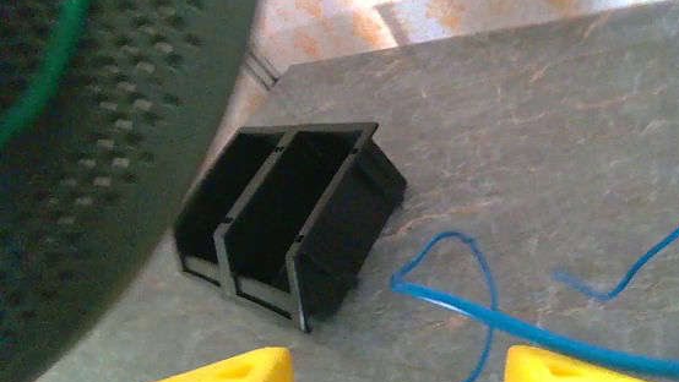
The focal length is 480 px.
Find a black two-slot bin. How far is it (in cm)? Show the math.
Position in the image: (278, 227)
Edges: (241, 297), (335, 125)
Size in pixels = sqrt((335 - 241)**2 + (297 - 125)**2) = 196 px
Real size ~ 18.4 cm
Depth = focal length * real size / size in pixels = 480 * 18.4 / 196 = 45.1 cm
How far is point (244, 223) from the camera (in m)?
0.456
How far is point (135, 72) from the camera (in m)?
0.073
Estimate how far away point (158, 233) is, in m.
0.076
